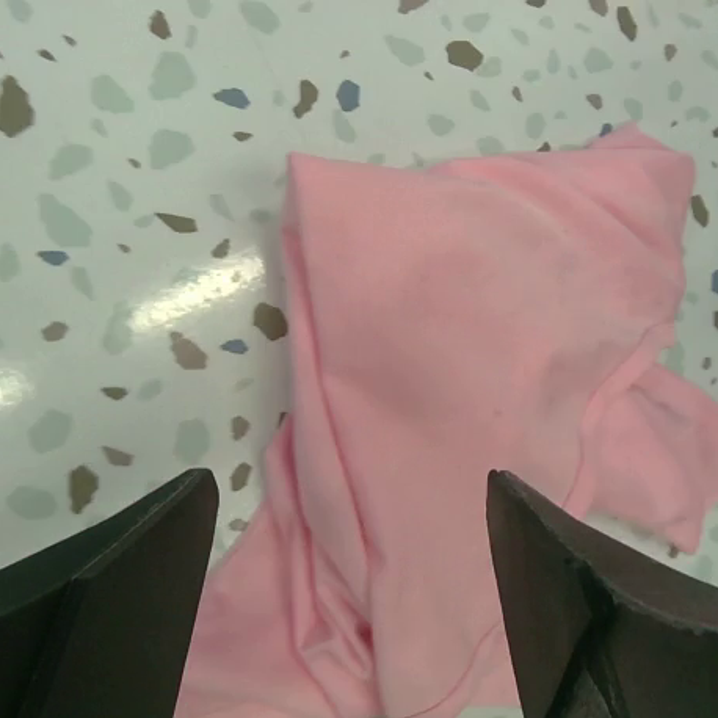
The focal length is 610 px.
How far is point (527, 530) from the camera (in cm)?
11.0
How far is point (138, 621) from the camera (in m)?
0.099
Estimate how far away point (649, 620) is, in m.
0.063
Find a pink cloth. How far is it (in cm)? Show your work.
Position in the image: (483, 304)
Opposite edges: (425, 171), (470, 702)
Size in pixels = √((470 - 425)² + (702 - 171)²) = 533 px
Actual size ≈ 25.2 cm
Depth = focal length × actual size / size in pixels = 610 × 25.2 / 533 = 28.8 cm
